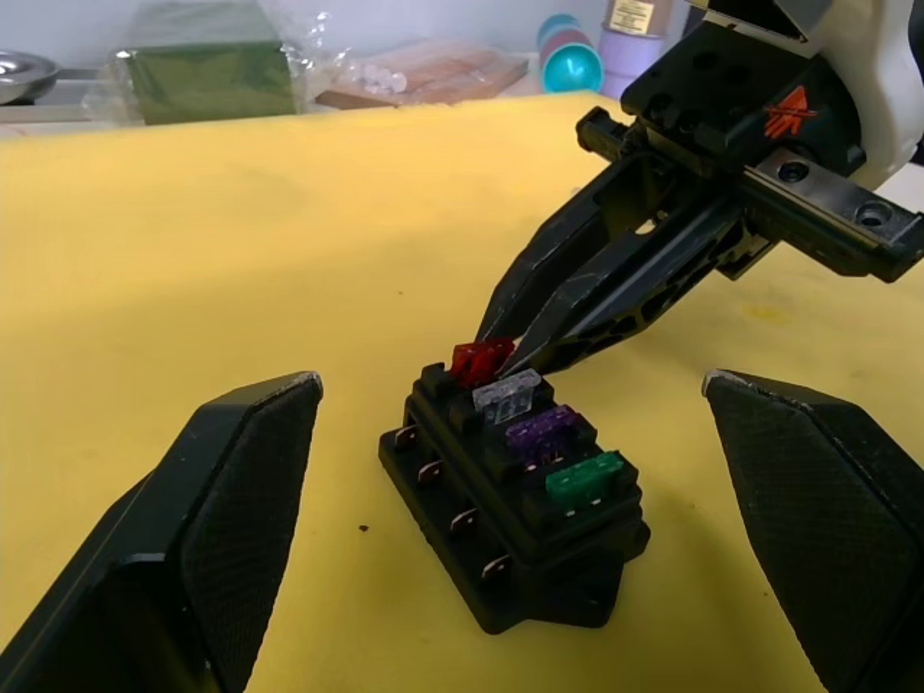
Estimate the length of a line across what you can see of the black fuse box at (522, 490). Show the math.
True size ≈ 7.3 cm
Opposite edges: (451, 375), (605, 623)
Size in the image = √((605 − 451)² + (623 − 375)²) = 292 px
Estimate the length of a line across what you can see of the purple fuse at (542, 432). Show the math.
True size ≈ 1.1 cm
Opposite edges: (536, 417), (554, 459)
Size in the image = √((554 − 536)² + (459 − 417)²) = 46 px
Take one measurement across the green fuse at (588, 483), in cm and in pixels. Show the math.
True size ≈ 1.0 cm
Opposite edges: (580, 464), (596, 503)
Size in the image = √((596 − 580)² + (503 − 464)²) = 42 px
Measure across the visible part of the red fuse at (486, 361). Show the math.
True size ≈ 1.6 cm
Opposite edges: (450, 369), (507, 358)
Size in the image = √((507 − 450)² + (369 − 358)²) = 58 px
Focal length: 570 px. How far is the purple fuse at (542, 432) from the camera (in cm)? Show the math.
Depth = focal length × true size ÷ size in the image = 570 × 1.1 ÷ 46 = 13.6 cm
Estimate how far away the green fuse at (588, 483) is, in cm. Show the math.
Depth = focal length × true size ÷ size in the image = 570 × 1.0 ÷ 42 = 13.6 cm
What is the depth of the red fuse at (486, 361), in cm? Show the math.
Depth = focal length × true size ÷ size in the image = 570 × 1.6 ÷ 58 = 15.7 cm
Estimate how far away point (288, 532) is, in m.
0.086
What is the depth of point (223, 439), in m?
0.070
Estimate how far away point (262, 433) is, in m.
0.076
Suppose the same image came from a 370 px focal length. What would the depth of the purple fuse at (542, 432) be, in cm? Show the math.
Depth = focal length × true size ÷ size in the image = 370 × 1.1 ÷ 46 = 8.8 cm
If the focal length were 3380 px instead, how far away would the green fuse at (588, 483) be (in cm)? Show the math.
Depth = focal length × true size ÷ size in the image = 3380 × 1.0 ÷ 42 = 80.5 cm
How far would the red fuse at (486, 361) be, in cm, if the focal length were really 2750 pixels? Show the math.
Depth = focal length × true size ÷ size in the image = 2750 × 1.6 ÷ 58 = 75.9 cm
